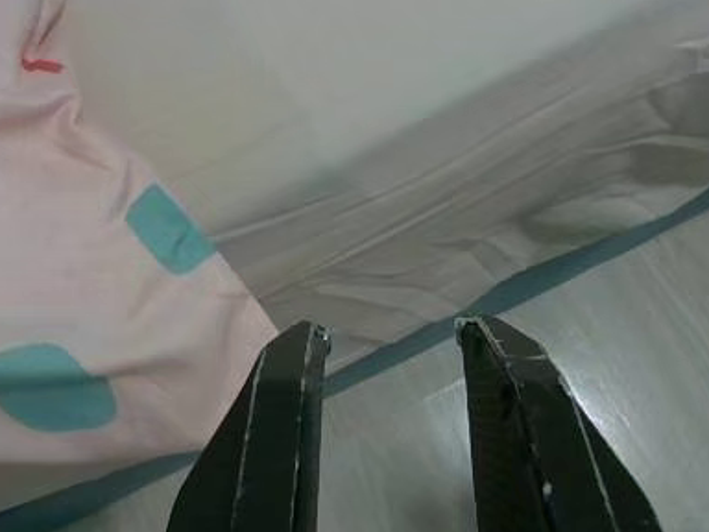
The range from the camera to point (x=348, y=486) is 0.681 m.
The range from the camera to point (x=205, y=137) is 0.296 m.
The range from the camera to point (x=250, y=390) is 0.088 m.
The range from the camera to point (x=41, y=327) is 0.207 m.
The range from the camera to point (x=386, y=163) is 0.311 m.
The range from the camera to point (x=85, y=71) is 0.302 m.
Point (x=137, y=84) appears at a camera distance of 0.302 m.
